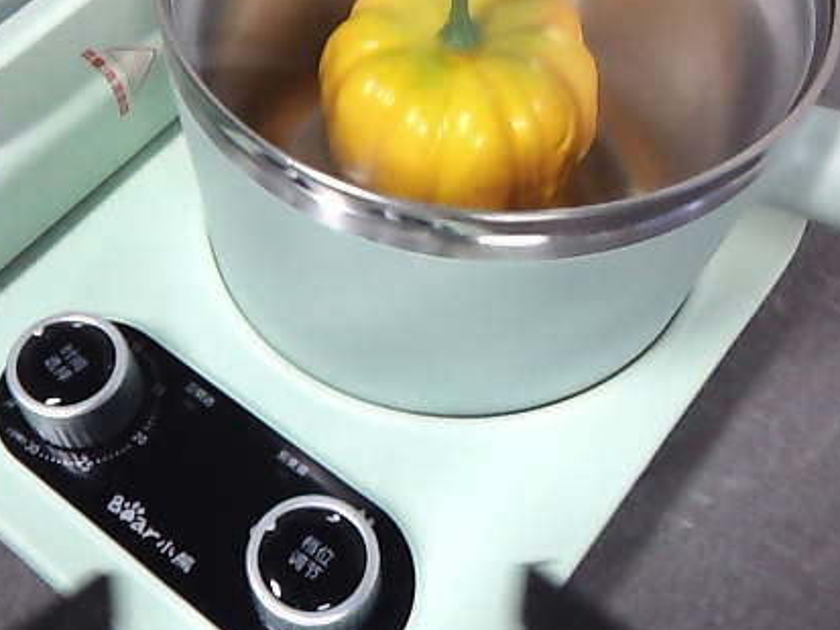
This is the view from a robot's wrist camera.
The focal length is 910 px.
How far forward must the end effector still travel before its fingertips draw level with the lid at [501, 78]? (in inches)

6.3 in

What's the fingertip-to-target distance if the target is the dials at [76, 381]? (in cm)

13.9 cm

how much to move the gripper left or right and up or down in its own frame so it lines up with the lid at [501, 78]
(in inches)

2.0 in right, 2.3 in up

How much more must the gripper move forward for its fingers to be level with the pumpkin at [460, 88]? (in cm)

15.7 cm

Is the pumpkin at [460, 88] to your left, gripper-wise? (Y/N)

N

